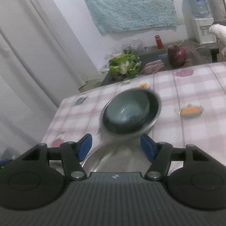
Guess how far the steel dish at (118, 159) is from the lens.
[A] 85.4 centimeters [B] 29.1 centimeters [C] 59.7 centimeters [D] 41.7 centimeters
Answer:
[B] 29.1 centimeters
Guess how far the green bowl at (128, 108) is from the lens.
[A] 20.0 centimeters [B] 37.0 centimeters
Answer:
[B] 37.0 centimeters
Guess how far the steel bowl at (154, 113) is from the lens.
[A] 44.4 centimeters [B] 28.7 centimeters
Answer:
[B] 28.7 centimeters
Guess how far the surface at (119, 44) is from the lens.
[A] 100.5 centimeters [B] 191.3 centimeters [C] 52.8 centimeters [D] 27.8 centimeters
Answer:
[B] 191.3 centimeters
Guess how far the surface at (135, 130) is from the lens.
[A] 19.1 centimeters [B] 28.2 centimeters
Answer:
[B] 28.2 centimeters
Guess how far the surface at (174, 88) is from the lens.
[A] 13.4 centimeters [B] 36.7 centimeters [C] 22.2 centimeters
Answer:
[B] 36.7 centimeters
